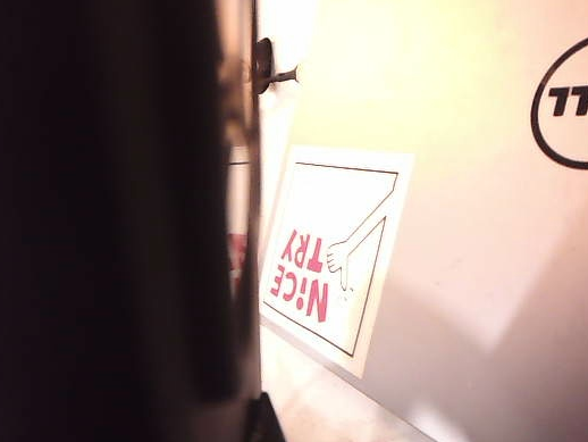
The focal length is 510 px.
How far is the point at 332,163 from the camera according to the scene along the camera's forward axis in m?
0.245

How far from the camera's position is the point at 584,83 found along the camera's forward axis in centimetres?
15.2

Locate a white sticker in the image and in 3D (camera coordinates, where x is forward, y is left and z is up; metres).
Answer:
(335, 252), at (0.232, -0.019, -0.014)

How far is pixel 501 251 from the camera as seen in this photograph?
0.165m

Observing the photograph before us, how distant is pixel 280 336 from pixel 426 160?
0.116m

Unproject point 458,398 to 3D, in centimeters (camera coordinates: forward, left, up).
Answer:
(16.9, -5.3, -5.7)

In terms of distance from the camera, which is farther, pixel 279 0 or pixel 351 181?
pixel 279 0

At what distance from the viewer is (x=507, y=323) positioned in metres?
0.159

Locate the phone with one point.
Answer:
(73, 218)

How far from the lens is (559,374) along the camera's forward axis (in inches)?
5.68

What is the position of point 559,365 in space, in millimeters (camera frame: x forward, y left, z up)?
(145, -73, -40)

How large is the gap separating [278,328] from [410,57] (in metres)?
0.141

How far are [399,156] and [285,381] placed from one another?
0.132m

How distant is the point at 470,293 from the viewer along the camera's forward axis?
0.171 metres

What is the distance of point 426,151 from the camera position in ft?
0.646

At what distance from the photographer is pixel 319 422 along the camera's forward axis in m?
0.247

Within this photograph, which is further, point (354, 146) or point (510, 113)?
point (354, 146)

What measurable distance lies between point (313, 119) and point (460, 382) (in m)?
0.147

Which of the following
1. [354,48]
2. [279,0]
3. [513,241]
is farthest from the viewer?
[279,0]
